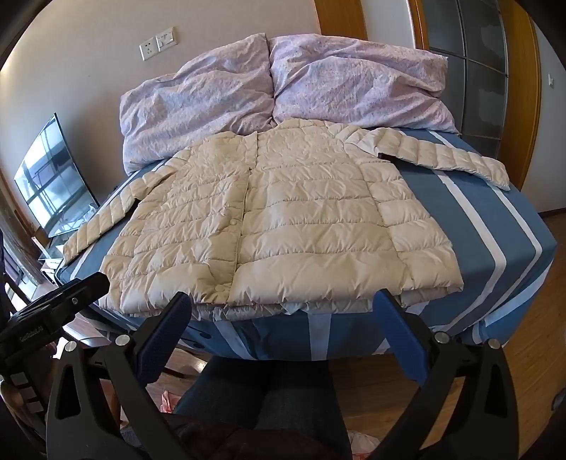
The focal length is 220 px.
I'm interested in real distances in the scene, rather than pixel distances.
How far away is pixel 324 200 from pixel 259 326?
18.8 centimetres

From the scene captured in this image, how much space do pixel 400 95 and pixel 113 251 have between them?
2.593 ft

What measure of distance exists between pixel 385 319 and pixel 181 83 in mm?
813

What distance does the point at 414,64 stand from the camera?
0.433 m

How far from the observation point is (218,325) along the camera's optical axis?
276 millimetres

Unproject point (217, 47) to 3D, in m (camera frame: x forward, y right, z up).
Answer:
(0.543, -0.232, 0.642)

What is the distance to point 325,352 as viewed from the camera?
1.082 ft

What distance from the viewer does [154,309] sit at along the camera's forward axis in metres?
0.222

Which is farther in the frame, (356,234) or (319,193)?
(319,193)

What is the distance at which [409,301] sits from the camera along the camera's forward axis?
0.182 m

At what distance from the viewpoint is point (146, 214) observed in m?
0.369

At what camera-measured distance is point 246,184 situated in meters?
0.339

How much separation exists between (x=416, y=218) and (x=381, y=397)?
0.813 meters

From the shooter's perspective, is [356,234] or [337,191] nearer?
[356,234]

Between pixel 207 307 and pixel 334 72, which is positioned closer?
pixel 207 307

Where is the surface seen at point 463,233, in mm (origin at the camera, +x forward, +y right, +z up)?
(235, 259, -6)

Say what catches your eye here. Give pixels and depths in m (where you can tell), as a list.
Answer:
- television (53, 184)
- pale lilac duvet (283, 85): 0.556 m

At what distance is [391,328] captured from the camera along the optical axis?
0.278 feet
